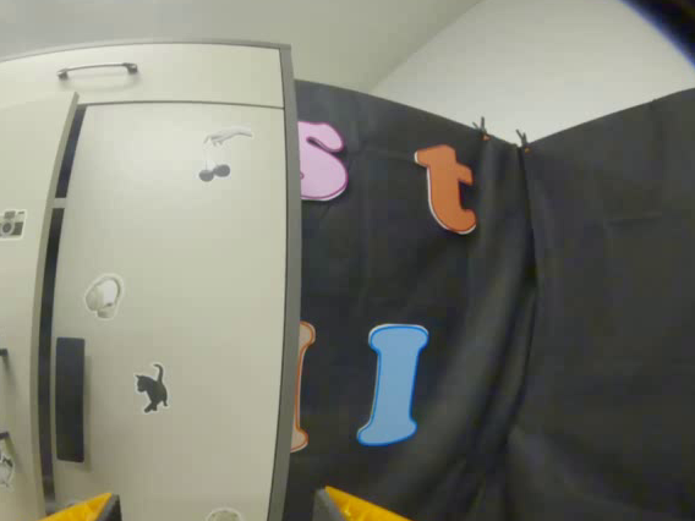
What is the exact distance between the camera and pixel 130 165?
1.259ft

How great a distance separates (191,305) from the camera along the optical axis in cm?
37.7

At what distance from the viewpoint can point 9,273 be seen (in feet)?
0.93

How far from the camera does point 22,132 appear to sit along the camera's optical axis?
32.0 cm

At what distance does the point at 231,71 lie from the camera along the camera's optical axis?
47.9cm

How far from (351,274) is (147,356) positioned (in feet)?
1.83

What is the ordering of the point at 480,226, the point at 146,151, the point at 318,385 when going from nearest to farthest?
the point at 146,151
the point at 318,385
the point at 480,226

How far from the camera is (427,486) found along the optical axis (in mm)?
863

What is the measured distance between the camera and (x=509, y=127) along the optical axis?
131.2 centimetres

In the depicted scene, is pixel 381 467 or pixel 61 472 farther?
pixel 381 467

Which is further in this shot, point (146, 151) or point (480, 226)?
point (480, 226)

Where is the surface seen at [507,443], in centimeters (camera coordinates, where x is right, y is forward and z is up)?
(50.9, 96.1, -53.8)

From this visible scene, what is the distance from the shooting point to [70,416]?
28.8cm

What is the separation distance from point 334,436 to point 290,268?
55.2 cm

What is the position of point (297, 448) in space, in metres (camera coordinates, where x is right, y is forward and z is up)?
(-0.085, 0.746, -0.451)

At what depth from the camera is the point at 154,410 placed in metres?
0.34

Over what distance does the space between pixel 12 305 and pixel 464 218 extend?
99.9cm

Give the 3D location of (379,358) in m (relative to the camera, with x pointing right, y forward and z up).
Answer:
(0.080, 0.857, -0.243)

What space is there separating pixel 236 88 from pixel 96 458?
1.795 feet

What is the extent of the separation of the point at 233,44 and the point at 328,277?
54.6 cm

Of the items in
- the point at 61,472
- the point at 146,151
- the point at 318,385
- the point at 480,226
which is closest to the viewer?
the point at 61,472

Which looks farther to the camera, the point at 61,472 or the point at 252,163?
the point at 252,163

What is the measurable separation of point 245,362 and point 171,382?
0.08 metres
